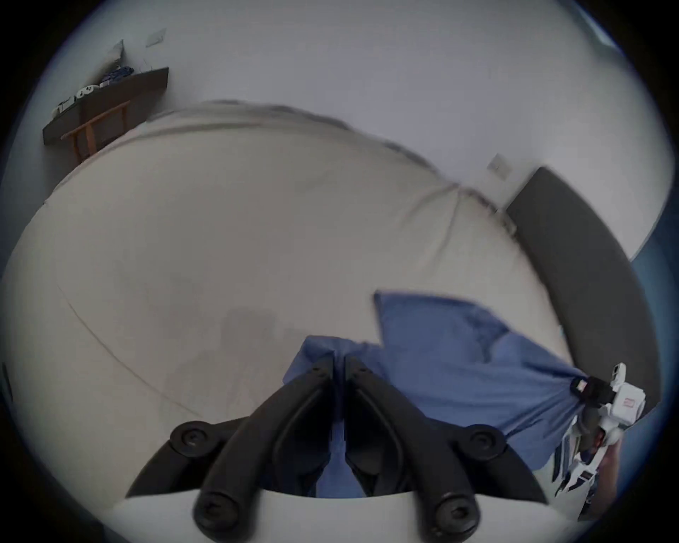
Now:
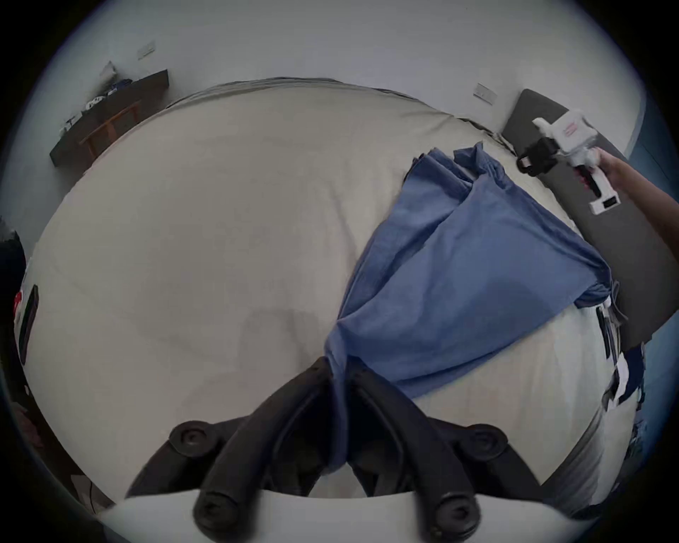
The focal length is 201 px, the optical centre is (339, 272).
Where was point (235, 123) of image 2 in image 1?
[170, 228]
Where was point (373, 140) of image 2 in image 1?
[358, 319]
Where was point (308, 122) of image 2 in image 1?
[268, 256]
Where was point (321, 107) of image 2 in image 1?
[302, 199]
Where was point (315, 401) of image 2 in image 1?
on the gripper
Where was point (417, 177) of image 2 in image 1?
hidden
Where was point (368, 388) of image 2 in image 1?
on the gripper
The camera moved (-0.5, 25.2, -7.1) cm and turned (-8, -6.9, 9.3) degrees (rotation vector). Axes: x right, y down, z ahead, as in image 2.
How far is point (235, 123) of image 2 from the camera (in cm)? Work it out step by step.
Match in image 1: (170, 228)
Lens distortion: too large to triangulate
Estimated depth ≈ 30.2 cm
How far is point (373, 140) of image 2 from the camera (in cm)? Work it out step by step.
Match in image 1: (358, 319)
Lens distortion: too large to triangulate
Estimated depth ≈ 30.8 cm
